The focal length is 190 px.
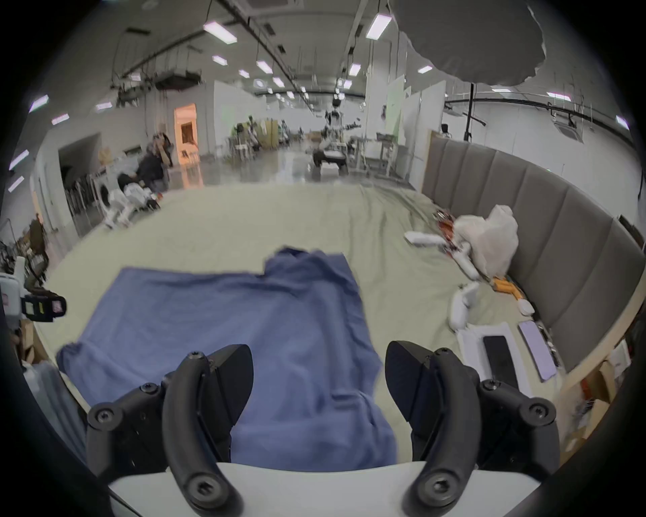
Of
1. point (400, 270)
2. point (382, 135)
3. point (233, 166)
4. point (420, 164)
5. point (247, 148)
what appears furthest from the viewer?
point (247, 148)

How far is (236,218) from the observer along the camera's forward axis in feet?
2.006

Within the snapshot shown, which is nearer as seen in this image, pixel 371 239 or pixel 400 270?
pixel 400 270

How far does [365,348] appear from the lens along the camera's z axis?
27.1cm

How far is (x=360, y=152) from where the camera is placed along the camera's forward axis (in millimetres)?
3616

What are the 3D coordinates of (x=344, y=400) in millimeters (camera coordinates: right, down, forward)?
(28, 187, 208)

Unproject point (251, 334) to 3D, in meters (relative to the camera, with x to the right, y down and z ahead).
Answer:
(-0.117, 0.122, 0.280)

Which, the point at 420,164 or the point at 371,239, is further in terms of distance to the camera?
the point at 420,164

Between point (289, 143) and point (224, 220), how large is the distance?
21.200 feet

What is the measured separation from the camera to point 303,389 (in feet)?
0.720

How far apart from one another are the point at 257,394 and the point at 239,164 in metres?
5.333

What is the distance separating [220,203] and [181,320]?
0.608 meters

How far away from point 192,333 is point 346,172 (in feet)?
12.550

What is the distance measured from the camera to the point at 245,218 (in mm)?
616

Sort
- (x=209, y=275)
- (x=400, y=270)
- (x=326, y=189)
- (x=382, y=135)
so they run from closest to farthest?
(x=209, y=275) → (x=400, y=270) → (x=326, y=189) → (x=382, y=135)

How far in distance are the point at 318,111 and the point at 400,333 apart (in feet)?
23.198

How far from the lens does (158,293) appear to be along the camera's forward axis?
0.317 m

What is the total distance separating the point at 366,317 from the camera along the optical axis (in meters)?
0.323

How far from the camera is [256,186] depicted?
92.0 centimetres

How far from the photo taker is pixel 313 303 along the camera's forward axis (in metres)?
0.332

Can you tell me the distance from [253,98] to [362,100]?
366.6 centimetres

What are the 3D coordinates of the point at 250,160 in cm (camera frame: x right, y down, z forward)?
(-199.1, -269.9, 457.9)
